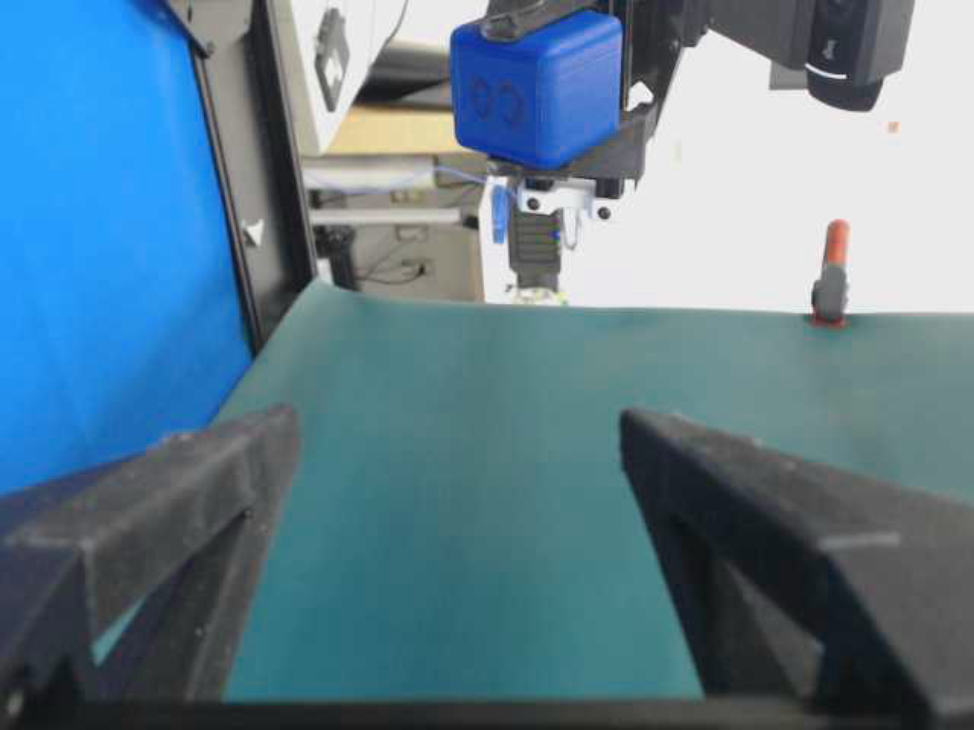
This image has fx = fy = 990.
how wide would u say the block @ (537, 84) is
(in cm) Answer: Roughly 5.6cm.
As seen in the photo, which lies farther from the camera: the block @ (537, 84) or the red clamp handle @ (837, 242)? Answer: The red clamp handle.
